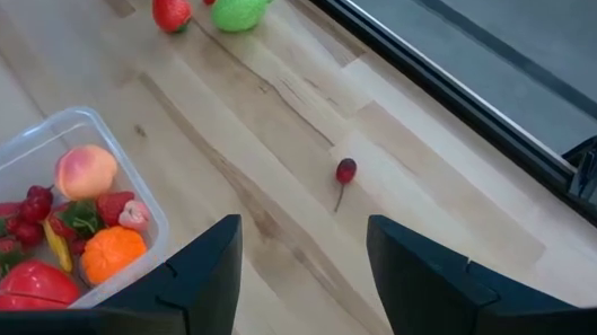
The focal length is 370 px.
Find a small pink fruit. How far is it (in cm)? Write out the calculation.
Position in the image: (86, 167)
Opposite edges: (86, 146), (86, 197)
Span in the image = 197 - 146 = 51 px
Actual span ≈ 4.8 cm
Depth = focal length · actual span / span in the image = 370 · 4.8 / 51 = 34.8 cm
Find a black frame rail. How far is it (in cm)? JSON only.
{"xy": [570, 178], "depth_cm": 35.0}
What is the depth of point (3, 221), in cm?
32.6
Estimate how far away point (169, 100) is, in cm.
41.7
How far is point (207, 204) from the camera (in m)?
0.36
